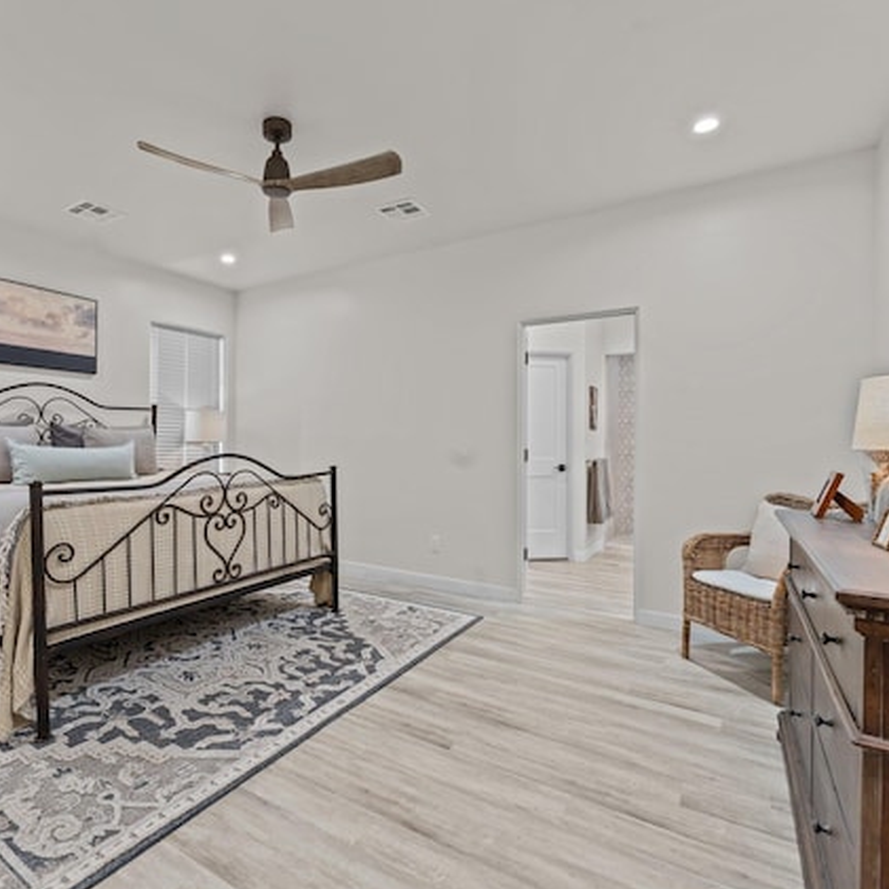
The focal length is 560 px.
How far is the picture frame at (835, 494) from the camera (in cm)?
189.2
